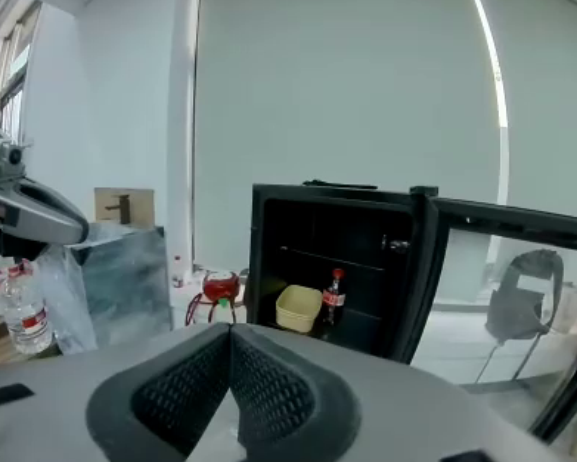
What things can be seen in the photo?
Small open fridge, yellow basket, bottles, cardboard, chair, gripper

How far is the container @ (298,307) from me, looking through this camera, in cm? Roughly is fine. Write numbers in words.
seventy-three centimetres

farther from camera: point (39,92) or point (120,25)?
point (39,92)

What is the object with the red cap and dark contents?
A bottle of cola

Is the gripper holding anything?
No, the gripper doesn't appear to be holding anything.

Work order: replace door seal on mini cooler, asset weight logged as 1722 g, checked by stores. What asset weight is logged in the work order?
The logged asset weight is 1722 g.

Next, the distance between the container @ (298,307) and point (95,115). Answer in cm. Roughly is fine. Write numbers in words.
one hundred seventy-eight centimetres

